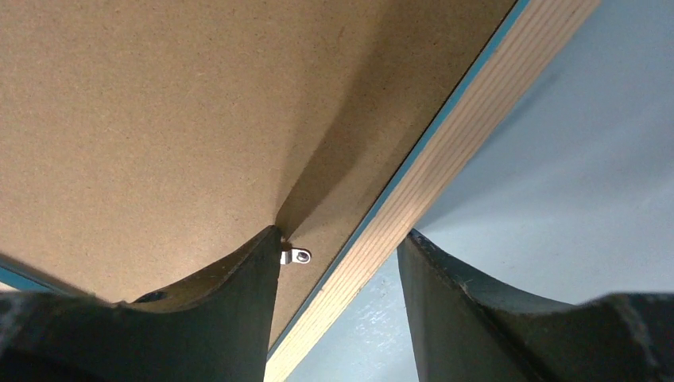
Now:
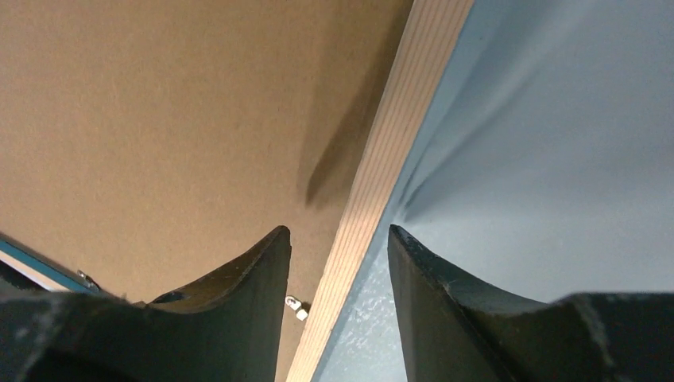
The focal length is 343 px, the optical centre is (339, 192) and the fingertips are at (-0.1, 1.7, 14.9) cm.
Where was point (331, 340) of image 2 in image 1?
[343, 315]
